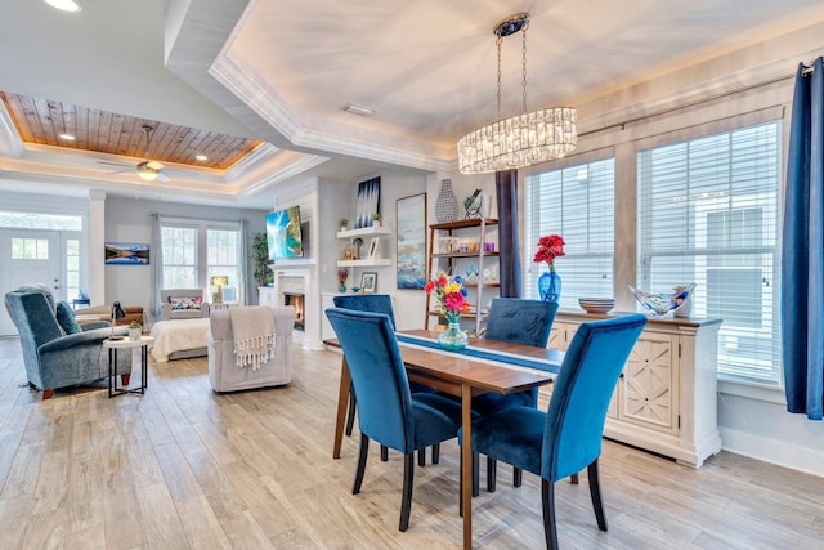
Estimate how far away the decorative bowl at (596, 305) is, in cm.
322.9
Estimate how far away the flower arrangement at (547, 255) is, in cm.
325.8
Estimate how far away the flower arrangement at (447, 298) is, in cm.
242.8
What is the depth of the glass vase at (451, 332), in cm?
259.8
